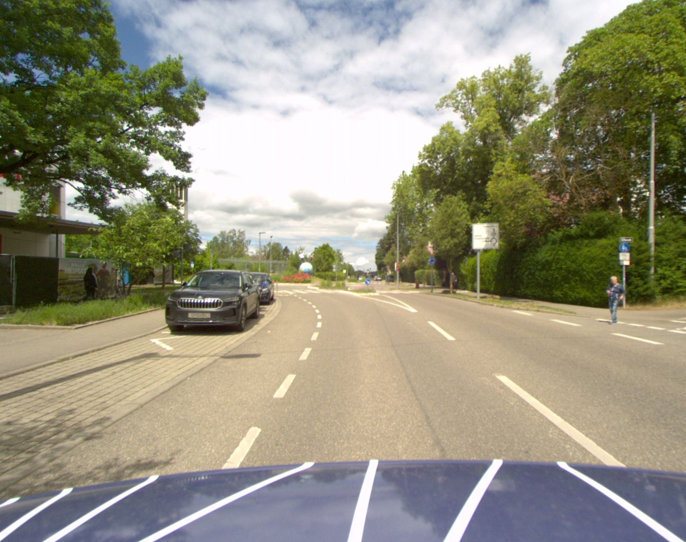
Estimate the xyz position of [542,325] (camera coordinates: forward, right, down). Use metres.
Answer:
(11.26, 6.49, 1.76)

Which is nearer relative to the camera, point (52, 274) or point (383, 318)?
point (383, 318)

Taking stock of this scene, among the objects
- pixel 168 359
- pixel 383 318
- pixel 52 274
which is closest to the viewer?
pixel 168 359

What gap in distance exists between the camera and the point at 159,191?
56.4ft

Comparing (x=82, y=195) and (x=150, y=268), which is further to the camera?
(x=82, y=195)

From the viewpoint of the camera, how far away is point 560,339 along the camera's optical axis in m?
8.72

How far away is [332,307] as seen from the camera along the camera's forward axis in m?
17.7

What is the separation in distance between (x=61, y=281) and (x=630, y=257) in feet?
77.9

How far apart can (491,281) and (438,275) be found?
847 inches

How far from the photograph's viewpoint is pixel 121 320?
39.1 feet

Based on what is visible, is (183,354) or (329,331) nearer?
(183,354)

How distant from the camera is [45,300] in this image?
15.3 meters

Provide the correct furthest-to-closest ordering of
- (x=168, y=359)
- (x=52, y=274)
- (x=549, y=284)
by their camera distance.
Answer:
(x=549, y=284) → (x=52, y=274) → (x=168, y=359)

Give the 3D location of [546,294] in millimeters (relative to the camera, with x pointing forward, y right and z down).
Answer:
(19764, 11553, 1351)

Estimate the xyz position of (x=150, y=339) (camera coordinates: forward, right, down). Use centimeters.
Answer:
(949, -469, 171)

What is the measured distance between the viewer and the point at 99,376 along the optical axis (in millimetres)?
6326

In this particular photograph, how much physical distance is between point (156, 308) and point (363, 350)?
10298 millimetres

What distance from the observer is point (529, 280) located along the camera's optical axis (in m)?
21.7

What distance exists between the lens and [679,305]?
1415 cm

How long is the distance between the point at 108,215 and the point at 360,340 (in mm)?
12153

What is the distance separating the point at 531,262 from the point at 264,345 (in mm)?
18516

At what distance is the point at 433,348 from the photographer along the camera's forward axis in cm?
769

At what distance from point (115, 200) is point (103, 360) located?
10.5 metres
